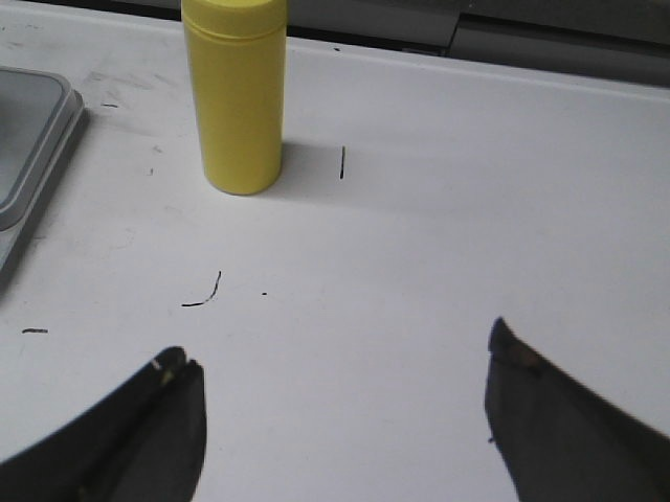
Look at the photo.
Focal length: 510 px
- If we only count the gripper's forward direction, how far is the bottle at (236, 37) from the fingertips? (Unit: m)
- 0.217 meters.
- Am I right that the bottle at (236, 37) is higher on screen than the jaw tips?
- Yes.
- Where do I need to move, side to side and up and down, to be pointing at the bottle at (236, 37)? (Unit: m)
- 0.059 meters to the left; 0.075 meters up.
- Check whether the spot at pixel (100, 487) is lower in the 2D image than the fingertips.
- Yes.
